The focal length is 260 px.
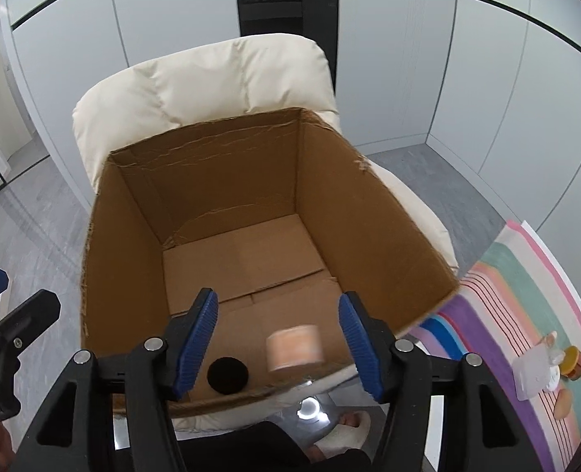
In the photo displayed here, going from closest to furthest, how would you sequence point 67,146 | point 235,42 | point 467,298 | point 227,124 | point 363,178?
point 363,178, point 227,124, point 467,298, point 235,42, point 67,146

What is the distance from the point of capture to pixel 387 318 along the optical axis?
26.3 cm

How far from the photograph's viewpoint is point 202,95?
0.396 meters

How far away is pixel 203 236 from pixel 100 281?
264 millimetres

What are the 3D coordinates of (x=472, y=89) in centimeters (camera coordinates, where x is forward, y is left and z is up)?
(90.9, -96.7, 74.7)

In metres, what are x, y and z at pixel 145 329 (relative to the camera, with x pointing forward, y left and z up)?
(0.241, 0.162, -0.107)

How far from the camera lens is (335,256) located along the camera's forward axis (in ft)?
1.215

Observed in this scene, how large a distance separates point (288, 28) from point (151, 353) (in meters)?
0.952

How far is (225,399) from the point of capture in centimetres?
11.5

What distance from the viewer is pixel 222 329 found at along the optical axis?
0.343 m

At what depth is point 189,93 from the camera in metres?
0.385

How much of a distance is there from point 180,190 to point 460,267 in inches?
41.08

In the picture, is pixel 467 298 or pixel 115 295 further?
pixel 467 298

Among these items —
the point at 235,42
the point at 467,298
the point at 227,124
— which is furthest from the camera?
the point at 235,42

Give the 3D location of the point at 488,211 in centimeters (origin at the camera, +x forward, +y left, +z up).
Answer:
(106.5, -106.8, 11.8)

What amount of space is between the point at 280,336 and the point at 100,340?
24.0 centimetres

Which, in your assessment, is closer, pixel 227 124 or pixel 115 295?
pixel 115 295

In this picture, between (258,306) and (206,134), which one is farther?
(258,306)

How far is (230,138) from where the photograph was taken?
12.64 inches

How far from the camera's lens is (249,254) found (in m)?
0.424

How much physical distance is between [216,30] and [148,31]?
0.714 feet

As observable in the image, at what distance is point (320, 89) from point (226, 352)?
18.99 inches

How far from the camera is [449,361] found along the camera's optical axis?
0.071 metres
